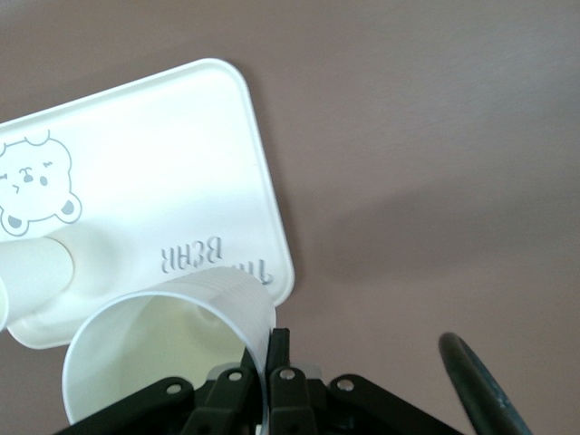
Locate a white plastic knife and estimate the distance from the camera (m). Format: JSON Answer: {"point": null, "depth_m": null}
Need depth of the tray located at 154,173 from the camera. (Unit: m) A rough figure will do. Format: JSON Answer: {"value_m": 0.32}
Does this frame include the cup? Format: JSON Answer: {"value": true}
